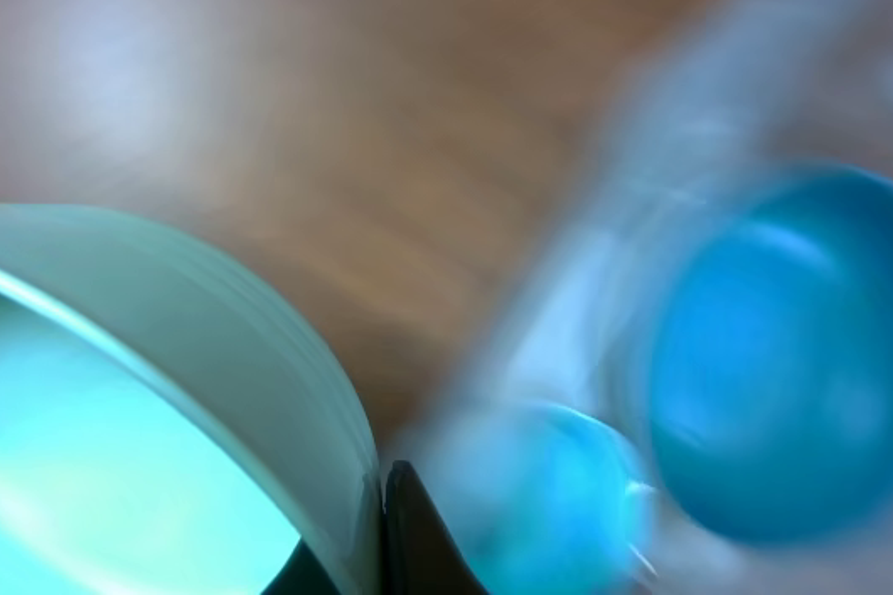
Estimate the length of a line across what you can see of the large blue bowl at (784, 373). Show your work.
Physical size ≈ 20.0 cm
Edges: (783, 182), (783, 541)
Apparent size = 541 − 182 = 359 px
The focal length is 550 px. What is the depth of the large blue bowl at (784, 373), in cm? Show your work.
Depth = focal length × physical size / apparent size = 550 × 20.0 / 359 = 30.6 cm
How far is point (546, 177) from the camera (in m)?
0.326
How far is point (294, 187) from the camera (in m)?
0.305
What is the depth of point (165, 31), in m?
0.290
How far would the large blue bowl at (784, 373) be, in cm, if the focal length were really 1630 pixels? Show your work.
Depth = focal length × physical size / apparent size = 1630 × 20.0 / 359 = 90.8 cm
